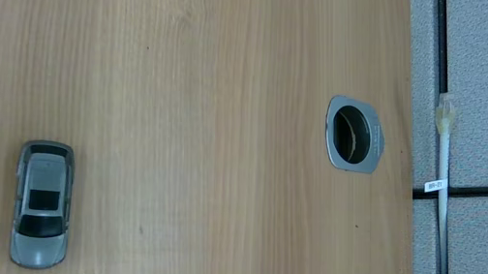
The longest side of the silver car is approximately 0.07 meters.
